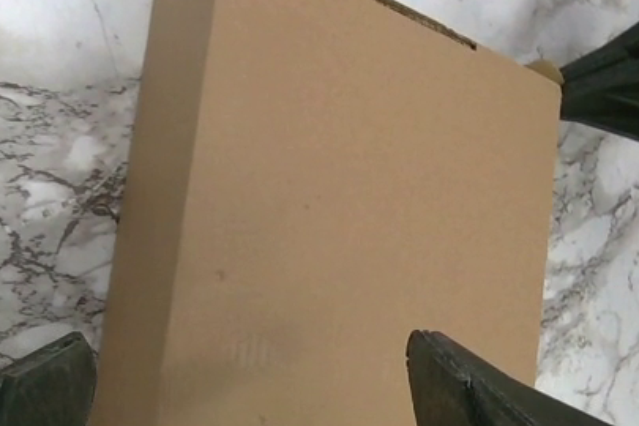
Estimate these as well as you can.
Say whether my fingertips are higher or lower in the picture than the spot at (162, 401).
Higher

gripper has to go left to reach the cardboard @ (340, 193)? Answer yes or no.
No

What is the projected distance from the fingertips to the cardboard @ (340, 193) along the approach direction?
8.4 cm

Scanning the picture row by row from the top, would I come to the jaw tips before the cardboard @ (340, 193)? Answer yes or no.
No

